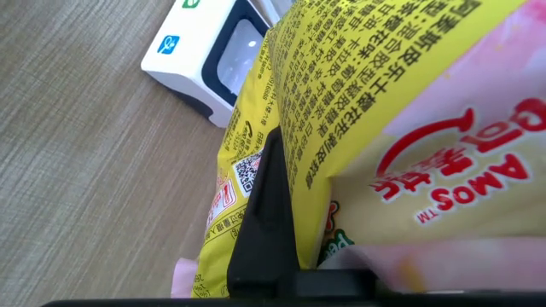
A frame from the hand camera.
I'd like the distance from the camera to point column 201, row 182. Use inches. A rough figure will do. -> 12
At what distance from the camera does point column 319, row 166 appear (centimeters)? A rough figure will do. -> 6
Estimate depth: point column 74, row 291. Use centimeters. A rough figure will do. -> 22
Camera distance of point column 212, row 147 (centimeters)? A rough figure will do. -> 31
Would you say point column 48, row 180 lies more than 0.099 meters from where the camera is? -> yes
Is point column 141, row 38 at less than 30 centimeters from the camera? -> yes
